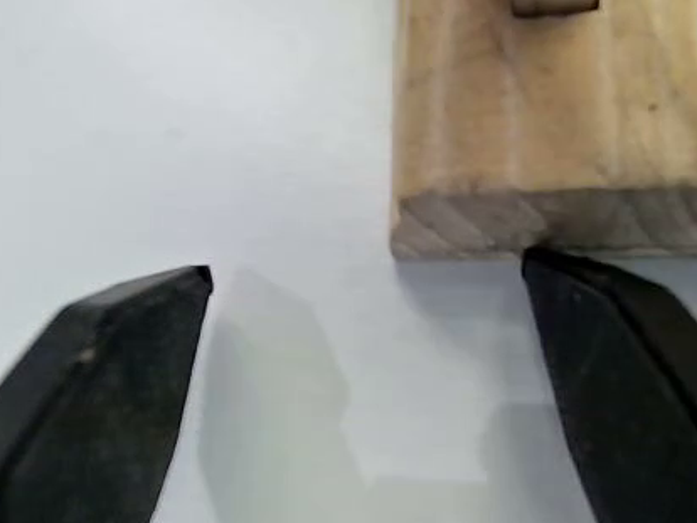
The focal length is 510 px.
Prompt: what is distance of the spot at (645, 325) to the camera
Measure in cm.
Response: Somewhere near 6.4 centimeters.

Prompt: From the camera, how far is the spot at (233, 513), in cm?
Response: The spot at (233, 513) sits about 9.4 centimeters away.

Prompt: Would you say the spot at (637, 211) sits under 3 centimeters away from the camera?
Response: No

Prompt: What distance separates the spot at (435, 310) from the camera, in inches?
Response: It's about 4.1 inches away.

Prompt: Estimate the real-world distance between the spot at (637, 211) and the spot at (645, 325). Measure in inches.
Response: It comes to 0.9 inches.

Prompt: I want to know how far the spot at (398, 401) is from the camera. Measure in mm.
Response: The camera is 98 millimeters from the spot at (398, 401).

